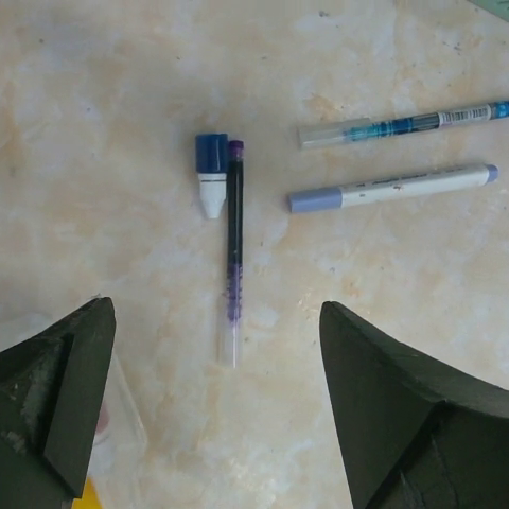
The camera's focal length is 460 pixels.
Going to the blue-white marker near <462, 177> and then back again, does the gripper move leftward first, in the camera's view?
no
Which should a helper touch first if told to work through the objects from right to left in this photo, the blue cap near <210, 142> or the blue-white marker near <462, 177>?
the blue-white marker
